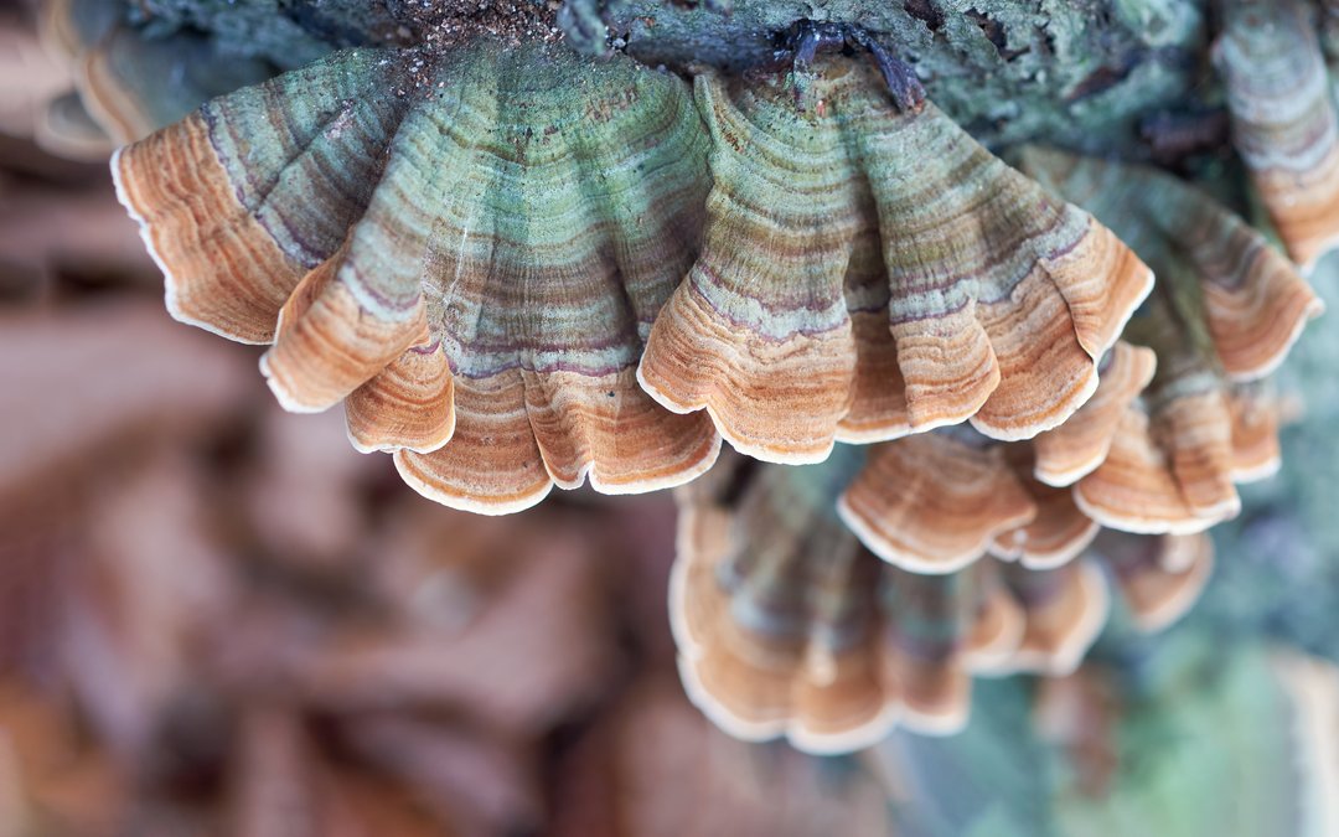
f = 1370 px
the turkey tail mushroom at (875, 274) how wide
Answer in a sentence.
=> Width-wise, the turkey tail mushroom at (875, 274) comes in at 3.4cm.
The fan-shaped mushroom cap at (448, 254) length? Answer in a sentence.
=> The maximum extent of the fan-shaped mushroom cap at (448, 254) is roughly 5.3cm.
